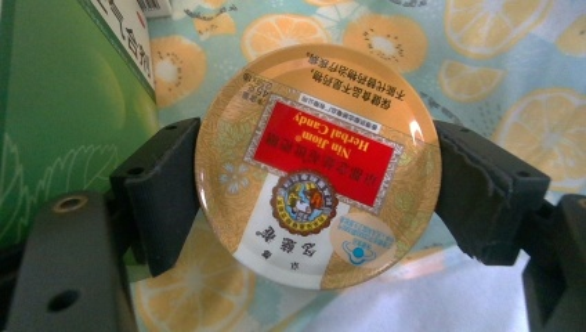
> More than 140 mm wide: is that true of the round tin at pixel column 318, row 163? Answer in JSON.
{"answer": false}
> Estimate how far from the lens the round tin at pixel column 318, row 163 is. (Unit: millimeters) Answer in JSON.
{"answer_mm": 78}
